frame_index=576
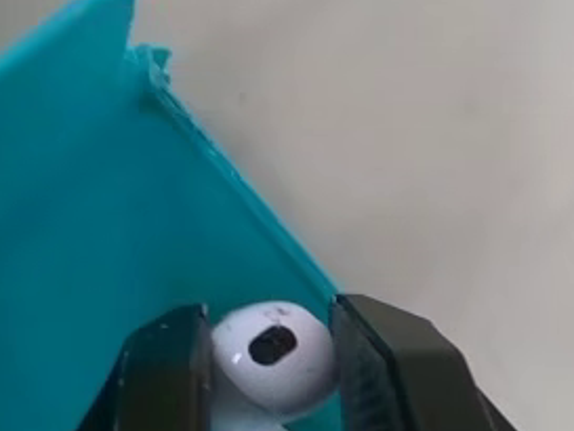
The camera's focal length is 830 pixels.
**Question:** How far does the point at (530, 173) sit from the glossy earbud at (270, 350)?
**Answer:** 6.7 centimeters.

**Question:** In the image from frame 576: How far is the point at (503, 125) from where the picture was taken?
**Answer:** 14.2 centimeters.

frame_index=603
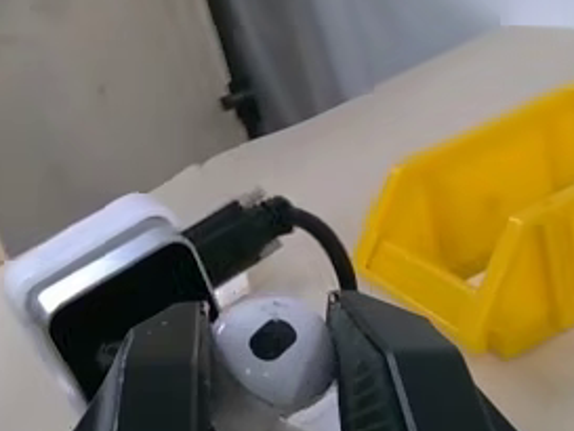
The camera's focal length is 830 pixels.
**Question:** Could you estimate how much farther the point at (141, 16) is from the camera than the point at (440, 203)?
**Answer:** 56.0 centimeters.

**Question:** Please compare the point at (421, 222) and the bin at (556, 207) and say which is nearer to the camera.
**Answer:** The bin at (556, 207).

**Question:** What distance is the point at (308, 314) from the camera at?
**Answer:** 10.3 centimeters.

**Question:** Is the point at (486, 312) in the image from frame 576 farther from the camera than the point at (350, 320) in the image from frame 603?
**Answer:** Yes.

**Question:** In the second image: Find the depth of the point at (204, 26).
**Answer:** 109.5 centimeters.

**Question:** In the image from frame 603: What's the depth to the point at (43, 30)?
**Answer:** 99.8 centimeters.

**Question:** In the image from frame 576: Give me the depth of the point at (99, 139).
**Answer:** 11.2 centimeters.

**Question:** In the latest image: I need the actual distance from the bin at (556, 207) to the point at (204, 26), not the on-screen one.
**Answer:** 79.2 centimeters.

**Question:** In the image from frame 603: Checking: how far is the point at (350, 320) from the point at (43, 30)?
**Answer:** 98.4 centimeters.

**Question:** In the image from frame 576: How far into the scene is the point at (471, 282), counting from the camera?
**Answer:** 13.4 centimeters.

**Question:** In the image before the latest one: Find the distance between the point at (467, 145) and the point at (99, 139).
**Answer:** 6.1 centimeters.

